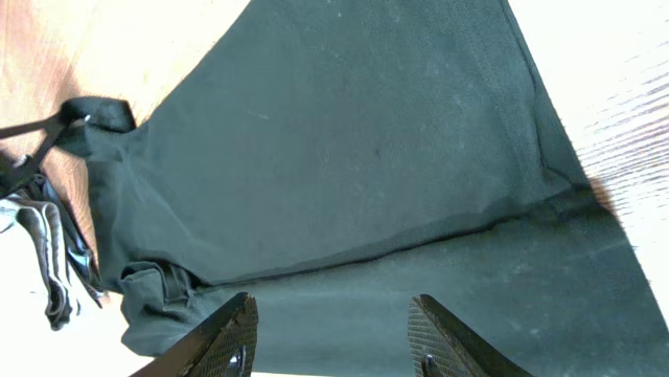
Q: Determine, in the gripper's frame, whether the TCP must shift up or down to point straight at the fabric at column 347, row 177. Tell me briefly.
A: Go down.
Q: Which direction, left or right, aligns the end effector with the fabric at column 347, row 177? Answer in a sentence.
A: To center on the fabric at column 347, row 177, the arm must translate right.
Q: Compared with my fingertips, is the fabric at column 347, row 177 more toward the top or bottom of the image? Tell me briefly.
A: The fabric at column 347, row 177 is closer to the top edge than the fingertips.
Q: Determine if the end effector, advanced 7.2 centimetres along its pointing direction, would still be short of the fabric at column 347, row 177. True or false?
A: True.
